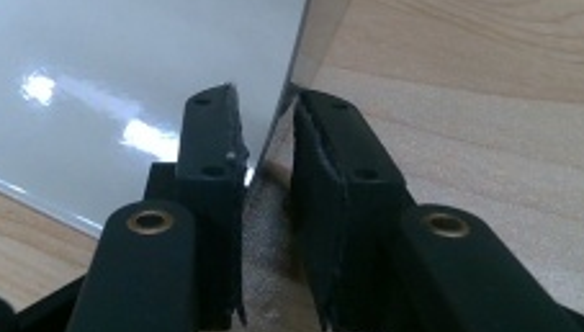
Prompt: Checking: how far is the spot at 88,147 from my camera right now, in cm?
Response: 11.2 cm.

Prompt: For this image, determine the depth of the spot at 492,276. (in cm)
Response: 6.2 cm.

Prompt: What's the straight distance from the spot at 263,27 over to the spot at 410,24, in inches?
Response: 1.4 in.

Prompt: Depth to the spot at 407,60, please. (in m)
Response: 0.132 m.

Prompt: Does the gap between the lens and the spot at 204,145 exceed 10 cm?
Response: No.

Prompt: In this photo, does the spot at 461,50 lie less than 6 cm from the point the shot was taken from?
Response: No.

